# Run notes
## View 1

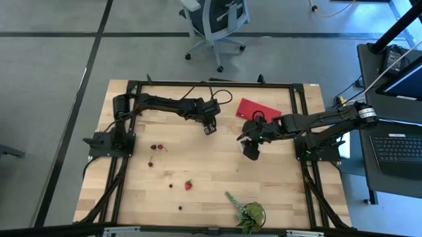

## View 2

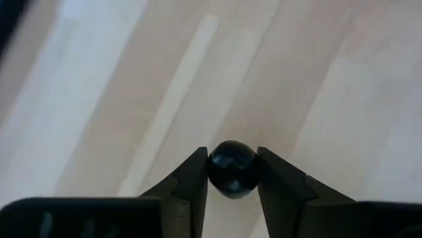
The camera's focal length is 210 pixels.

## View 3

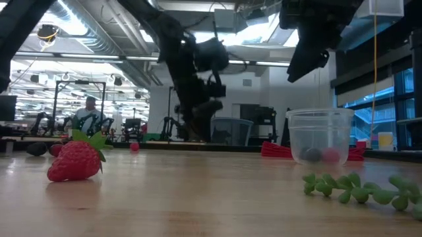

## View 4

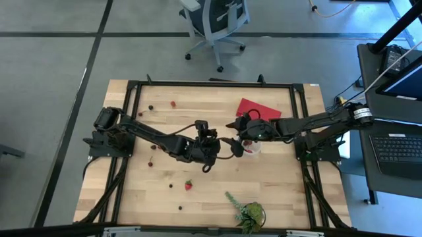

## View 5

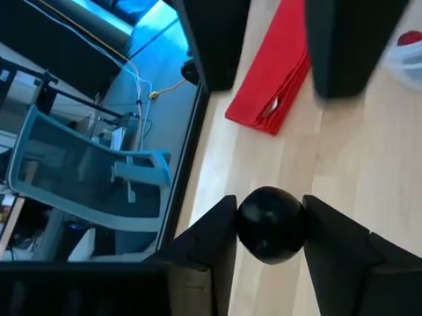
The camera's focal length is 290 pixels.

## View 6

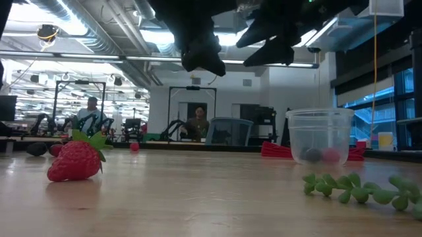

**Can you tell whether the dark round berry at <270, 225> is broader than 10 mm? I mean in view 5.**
Yes

